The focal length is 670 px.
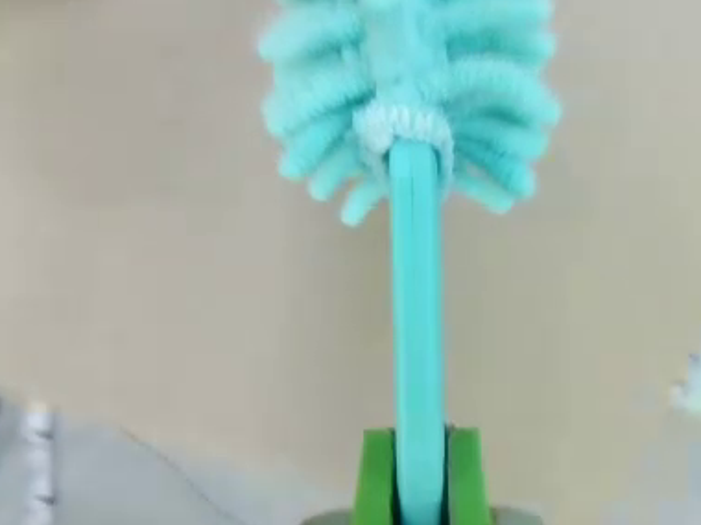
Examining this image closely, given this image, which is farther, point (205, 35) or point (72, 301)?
point (72, 301)

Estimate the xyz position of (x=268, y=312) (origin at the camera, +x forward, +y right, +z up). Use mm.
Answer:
(422, -52, -31)

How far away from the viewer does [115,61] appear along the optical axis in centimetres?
37.7

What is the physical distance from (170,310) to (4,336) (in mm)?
141

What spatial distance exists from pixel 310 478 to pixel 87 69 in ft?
1.031

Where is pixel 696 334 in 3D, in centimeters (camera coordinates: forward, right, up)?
(40.3, 22.9, -4.7)

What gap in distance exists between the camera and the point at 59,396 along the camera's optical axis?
1.508 ft

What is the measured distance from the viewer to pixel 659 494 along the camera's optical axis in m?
1.411

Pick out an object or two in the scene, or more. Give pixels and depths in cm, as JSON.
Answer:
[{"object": "handle", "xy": [415, 286], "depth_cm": 12.5}]

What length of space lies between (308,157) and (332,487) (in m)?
0.375

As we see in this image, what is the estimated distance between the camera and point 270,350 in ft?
1.414

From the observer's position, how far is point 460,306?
41.0 cm

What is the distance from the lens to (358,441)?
449mm

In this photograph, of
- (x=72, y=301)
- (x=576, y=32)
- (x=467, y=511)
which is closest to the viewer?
(x=467, y=511)

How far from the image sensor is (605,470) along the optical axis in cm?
44.4

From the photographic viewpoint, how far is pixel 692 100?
35.5 cm

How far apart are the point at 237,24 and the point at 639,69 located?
23.4 centimetres

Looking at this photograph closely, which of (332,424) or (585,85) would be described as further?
(332,424)
